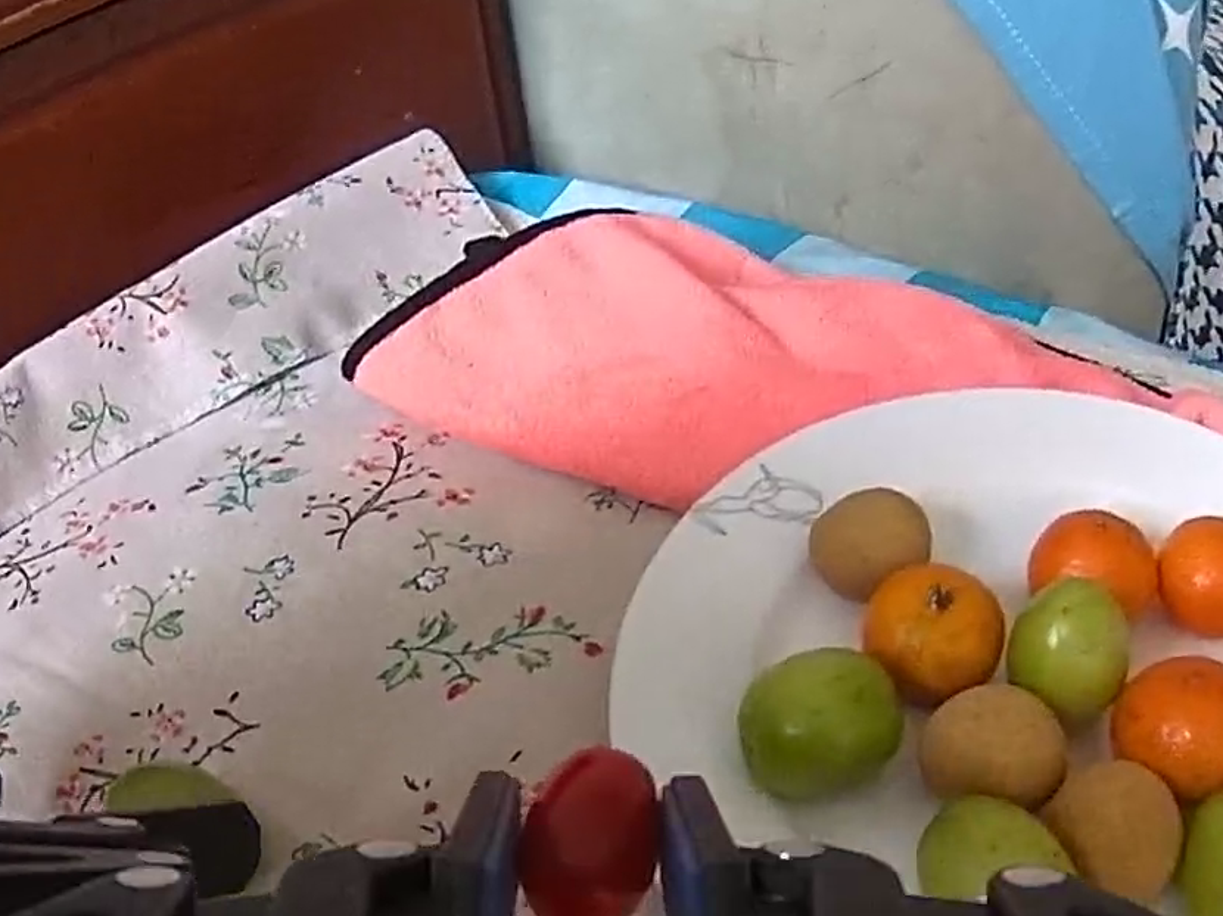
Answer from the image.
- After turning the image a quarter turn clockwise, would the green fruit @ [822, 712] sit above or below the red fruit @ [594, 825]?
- below
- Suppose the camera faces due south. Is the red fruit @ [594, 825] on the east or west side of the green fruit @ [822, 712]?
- east
